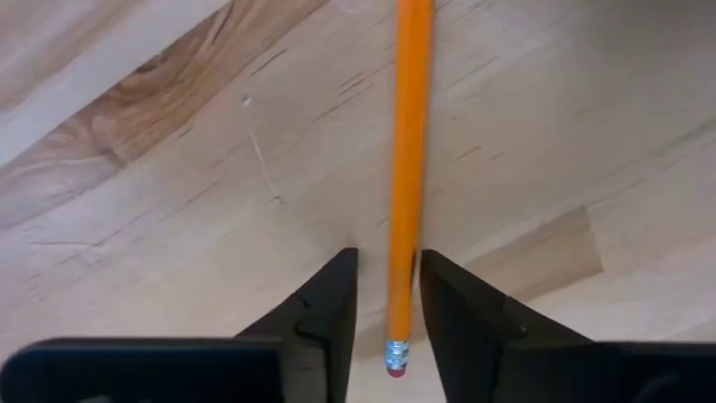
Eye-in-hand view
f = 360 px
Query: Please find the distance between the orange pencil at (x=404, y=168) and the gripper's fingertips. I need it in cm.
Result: Roughly 3 cm.
